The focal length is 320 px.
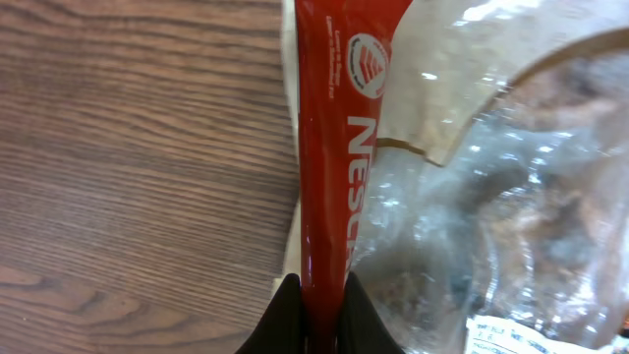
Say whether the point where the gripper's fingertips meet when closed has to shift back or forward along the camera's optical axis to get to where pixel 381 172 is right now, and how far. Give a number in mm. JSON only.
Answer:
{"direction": "forward", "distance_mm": 22}

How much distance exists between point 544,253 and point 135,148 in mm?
173

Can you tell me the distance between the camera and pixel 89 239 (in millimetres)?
177

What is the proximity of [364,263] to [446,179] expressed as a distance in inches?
1.79

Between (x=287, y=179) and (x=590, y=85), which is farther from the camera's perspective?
(x=287, y=179)

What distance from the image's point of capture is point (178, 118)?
0.144m

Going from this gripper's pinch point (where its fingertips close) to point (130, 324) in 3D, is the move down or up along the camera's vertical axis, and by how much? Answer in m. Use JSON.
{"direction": "down", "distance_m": 0.055}

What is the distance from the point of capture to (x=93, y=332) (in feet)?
0.660

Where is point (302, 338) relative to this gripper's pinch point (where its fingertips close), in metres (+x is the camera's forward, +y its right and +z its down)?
(-0.025, -0.002, 0.002)

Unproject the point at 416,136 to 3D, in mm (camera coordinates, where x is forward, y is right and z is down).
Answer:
(108, 34, -14)

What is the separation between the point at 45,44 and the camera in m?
0.147

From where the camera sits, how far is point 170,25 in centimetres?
13.1

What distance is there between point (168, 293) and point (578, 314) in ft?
0.604

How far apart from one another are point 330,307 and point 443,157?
6.4 cm

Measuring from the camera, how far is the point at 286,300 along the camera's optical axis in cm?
7.5

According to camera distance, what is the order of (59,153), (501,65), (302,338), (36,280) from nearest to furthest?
1. (302,338)
2. (501,65)
3. (59,153)
4. (36,280)

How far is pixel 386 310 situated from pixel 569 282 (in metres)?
0.061

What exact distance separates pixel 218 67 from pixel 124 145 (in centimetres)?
6.4

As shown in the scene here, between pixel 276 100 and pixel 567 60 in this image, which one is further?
pixel 276 100

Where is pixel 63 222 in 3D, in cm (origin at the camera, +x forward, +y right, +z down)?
(17.8, -14.2, 2.5)

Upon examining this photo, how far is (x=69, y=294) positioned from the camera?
19.5 centimetres

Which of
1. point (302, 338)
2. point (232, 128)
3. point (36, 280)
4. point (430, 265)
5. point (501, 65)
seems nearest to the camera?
point (302, 338)

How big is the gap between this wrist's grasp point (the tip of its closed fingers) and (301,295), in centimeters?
1.7

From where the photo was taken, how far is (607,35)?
0.269 ft

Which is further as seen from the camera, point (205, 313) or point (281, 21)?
point (205, 313)

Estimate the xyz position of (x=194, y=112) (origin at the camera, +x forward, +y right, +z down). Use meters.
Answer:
(0.141, -0.054, -0.029)

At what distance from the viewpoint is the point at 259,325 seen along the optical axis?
0.065 m
